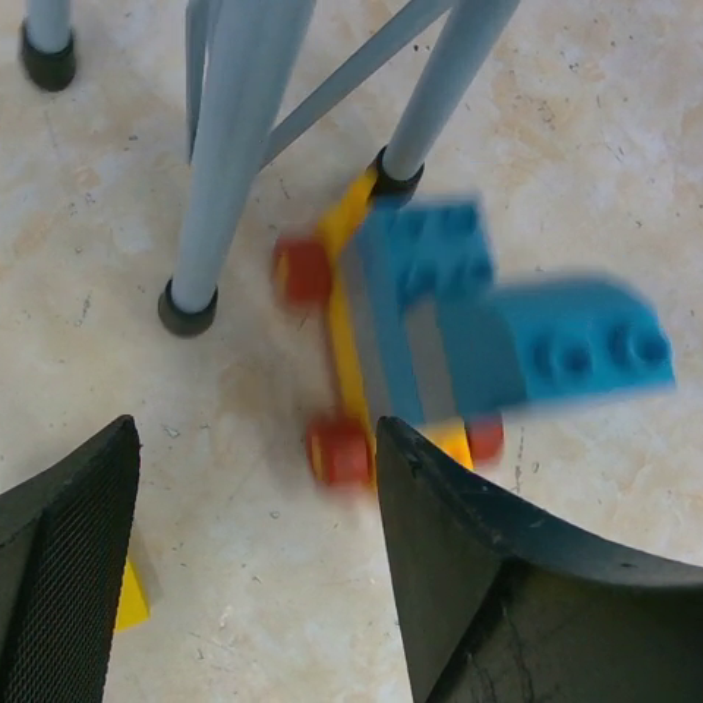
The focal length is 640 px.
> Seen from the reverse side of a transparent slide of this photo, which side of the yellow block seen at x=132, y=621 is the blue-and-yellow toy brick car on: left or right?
Left
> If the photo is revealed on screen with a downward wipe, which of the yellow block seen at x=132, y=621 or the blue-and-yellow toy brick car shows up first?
The blue-and-yellow toy brick car
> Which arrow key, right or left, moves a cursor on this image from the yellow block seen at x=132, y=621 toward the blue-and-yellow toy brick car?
Right
